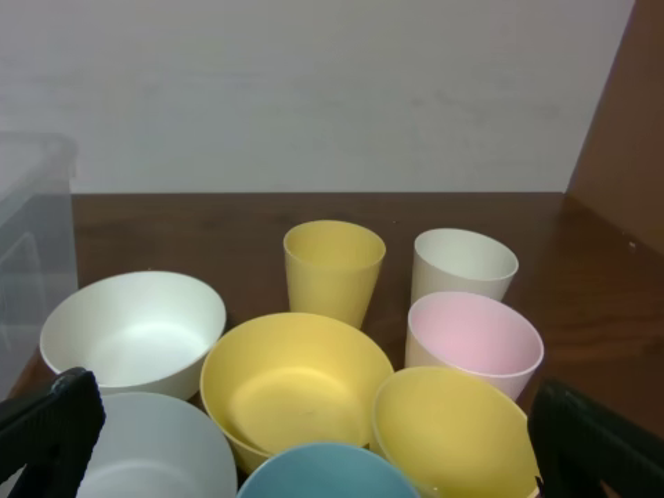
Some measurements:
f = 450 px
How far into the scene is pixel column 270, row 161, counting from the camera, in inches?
Roughly 23.8 in.

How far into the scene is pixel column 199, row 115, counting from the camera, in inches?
Roughly 21.9 in.

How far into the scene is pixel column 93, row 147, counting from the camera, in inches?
Roughly 21.5 in.

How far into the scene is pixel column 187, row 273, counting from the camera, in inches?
Roughly 17.2 in.

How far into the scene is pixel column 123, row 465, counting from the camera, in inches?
Roughly 10.0 in.

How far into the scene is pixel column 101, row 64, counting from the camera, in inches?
Roughly 19.8 in.

